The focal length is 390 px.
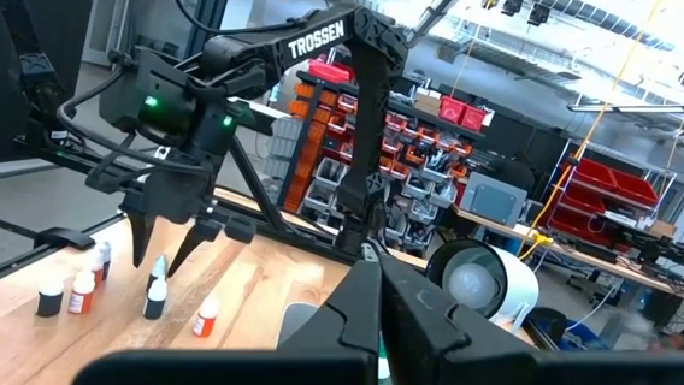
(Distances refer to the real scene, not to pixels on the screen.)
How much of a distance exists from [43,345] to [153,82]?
9.86 inches

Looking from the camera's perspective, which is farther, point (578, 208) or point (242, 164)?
point (578, 208)

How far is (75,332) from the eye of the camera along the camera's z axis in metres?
0.355

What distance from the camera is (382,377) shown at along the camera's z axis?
0.308 metres

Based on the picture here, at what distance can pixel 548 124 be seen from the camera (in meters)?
4.431

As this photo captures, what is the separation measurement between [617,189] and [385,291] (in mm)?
4318

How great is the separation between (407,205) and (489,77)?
2871 mm

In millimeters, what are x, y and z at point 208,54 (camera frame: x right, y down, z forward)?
(-138, -142, 405)

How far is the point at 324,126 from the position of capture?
2551 millimetres

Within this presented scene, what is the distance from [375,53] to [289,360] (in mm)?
576

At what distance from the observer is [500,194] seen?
226.2cm

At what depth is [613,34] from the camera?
12.322 ft

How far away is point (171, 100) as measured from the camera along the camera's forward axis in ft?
1.220

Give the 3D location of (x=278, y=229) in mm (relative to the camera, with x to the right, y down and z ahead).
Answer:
(-118, 69, 724)

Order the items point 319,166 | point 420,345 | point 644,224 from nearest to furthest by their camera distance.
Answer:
1. point 420,345
2. point 319,166
3. point 644,224

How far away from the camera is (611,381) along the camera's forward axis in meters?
0.034

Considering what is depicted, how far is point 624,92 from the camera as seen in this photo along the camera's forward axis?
13.658 feet

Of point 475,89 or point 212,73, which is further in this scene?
point 475,89

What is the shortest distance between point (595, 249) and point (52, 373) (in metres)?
2.956

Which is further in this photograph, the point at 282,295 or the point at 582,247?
the point at 582,247

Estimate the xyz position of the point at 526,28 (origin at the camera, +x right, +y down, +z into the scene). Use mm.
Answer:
(1889, -1679, 4013)

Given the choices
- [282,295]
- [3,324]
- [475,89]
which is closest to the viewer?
[3,324]

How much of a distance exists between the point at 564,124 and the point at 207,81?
15.887 ft
